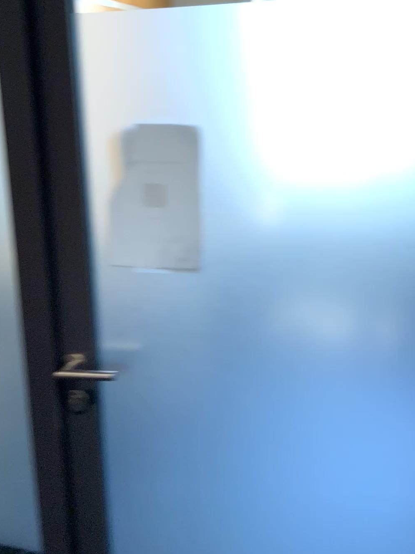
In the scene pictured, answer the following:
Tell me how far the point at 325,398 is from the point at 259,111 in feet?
1.89

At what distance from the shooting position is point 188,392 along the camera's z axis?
144cm

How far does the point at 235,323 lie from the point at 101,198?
1.24 feet

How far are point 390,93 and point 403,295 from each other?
14.4 inches

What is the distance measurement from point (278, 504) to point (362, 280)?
0.53 m

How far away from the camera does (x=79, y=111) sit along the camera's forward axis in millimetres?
1337

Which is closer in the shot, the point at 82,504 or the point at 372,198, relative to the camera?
the point at 372,198

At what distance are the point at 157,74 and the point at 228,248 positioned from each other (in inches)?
14.5

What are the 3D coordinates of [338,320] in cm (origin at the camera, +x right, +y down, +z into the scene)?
(25, 8, 129)

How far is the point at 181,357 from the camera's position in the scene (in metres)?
1.43

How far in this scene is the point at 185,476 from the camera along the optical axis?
150 centimetres

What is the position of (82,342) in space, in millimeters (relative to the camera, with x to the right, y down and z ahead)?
(-270, 141, 1456)

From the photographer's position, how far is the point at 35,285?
1436 millimetres

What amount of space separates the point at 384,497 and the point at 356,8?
0.94 metres

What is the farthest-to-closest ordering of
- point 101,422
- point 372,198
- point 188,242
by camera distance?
point 101,422 → point 188,242 → point 372,198

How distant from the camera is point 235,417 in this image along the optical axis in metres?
1.42

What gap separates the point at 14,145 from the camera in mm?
1383

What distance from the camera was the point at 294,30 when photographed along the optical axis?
1163 mm

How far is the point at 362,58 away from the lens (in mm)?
1142

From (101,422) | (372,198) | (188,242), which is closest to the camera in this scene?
(372,198)

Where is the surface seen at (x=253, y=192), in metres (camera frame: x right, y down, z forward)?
(0.09, -0.16, 1.27)
